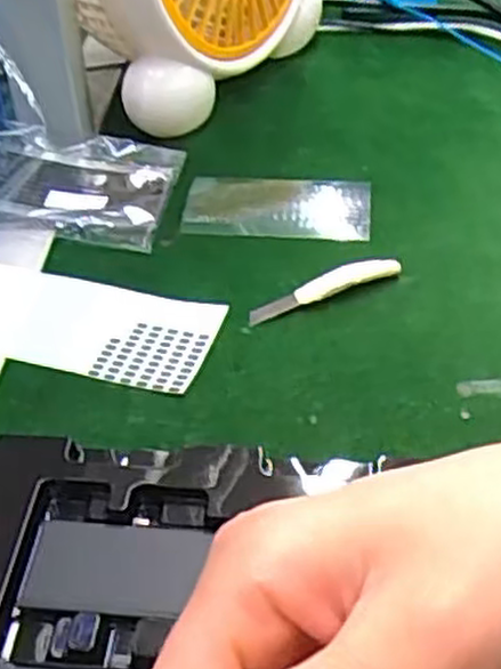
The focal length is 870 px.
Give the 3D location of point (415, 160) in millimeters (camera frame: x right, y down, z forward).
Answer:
(103, -108, 551)

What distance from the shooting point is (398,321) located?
1.449 feet

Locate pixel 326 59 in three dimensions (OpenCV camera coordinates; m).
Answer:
(0.056, -0.201, 0.653)

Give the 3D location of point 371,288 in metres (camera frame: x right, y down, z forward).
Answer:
(0.063, -0.024, 0.457)

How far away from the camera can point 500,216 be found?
502 millimetres

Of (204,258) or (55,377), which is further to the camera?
(204,258)

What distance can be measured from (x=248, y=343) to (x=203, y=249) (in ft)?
0.268

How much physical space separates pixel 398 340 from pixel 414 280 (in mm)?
48

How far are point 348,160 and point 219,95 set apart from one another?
10.9cm

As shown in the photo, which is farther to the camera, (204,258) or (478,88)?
(478,88)

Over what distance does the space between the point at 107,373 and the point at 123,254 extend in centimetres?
9.3

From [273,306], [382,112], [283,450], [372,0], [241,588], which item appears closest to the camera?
[241,588]

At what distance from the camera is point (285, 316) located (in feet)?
1.452

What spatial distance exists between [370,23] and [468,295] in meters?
0.328

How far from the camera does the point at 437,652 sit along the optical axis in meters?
0.168

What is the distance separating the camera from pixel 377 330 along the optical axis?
43.5 centimetres

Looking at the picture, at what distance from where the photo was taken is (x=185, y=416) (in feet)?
1.298

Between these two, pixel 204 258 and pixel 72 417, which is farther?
pixel 204 258

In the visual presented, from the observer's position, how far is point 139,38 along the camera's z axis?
1.773 feet

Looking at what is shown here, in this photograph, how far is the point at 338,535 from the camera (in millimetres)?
183

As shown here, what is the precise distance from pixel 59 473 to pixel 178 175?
0.848ft

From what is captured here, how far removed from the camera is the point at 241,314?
0.448m

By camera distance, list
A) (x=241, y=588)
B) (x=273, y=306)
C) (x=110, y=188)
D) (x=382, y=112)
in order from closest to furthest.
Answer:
(x=241, y=588), (x=273, y=306), (x=110, y=188), (x=382, y=112)
